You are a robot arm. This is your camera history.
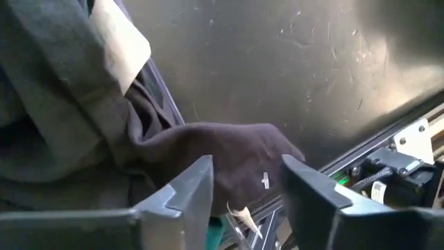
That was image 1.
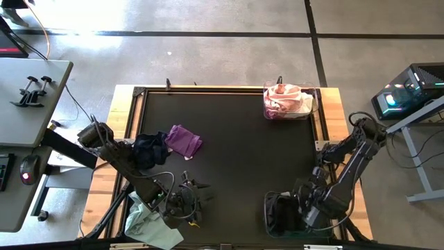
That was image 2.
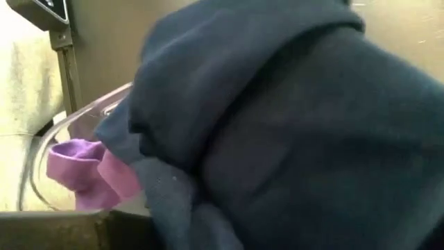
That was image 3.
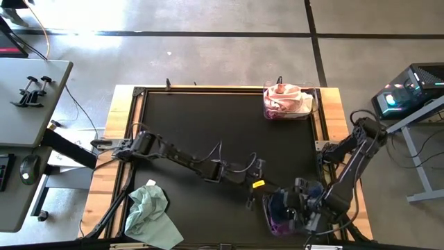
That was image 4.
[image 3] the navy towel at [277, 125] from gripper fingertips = 2 inches
